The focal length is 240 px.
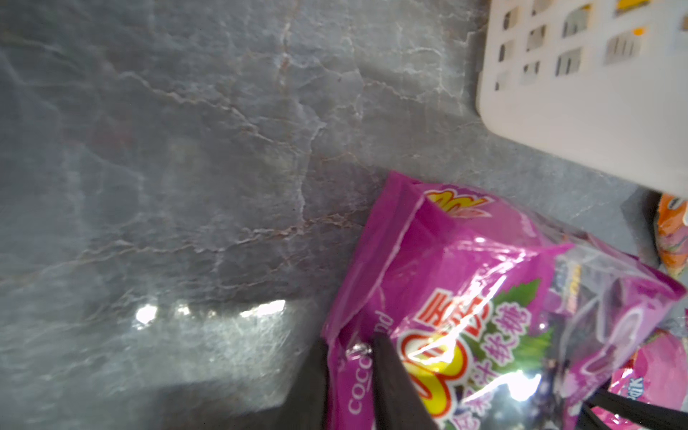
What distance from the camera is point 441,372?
8.4 cm

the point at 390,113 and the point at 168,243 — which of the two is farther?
the point at 390,113

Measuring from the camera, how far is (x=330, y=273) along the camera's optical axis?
0.116m

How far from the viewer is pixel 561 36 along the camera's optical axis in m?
0.086

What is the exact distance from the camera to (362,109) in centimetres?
10.3

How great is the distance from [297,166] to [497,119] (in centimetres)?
10.0

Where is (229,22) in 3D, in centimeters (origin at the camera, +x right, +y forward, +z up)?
(-3.8, 7.8, 5.8)

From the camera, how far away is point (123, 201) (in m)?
0.079

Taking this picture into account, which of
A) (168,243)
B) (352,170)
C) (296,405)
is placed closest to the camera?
(296,405)

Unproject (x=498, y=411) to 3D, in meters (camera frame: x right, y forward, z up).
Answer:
(0.055, 0.088, -0.068)

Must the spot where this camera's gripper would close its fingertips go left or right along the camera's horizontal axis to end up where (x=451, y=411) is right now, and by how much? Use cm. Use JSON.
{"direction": "right", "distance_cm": 3.7}

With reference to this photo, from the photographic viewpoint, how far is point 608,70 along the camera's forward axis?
7.4cm

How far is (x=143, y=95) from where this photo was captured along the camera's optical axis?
0.075 m

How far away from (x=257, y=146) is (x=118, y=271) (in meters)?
0.062

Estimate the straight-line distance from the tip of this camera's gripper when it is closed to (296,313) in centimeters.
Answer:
3.1

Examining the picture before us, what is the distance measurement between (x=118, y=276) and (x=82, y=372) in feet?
0.120

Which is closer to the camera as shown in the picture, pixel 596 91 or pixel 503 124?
pixel 596 91

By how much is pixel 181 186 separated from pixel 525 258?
0.387 ft

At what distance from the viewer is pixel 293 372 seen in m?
0.122

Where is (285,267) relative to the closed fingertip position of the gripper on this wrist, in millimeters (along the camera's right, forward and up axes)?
(-27, 12, 27)

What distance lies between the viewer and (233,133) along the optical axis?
0.086 meters

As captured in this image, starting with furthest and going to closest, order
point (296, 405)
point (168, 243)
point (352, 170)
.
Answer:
point (352, 170) → point (168, 243) → point (296, 405)

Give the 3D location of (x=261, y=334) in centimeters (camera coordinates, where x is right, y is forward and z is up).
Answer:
(-3.9, 11.0, -5.2)

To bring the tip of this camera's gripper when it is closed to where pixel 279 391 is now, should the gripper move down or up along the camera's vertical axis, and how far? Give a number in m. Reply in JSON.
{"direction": "down", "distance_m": 0.034}

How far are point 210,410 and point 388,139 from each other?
0.141 metres

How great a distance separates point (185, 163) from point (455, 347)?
110 mm
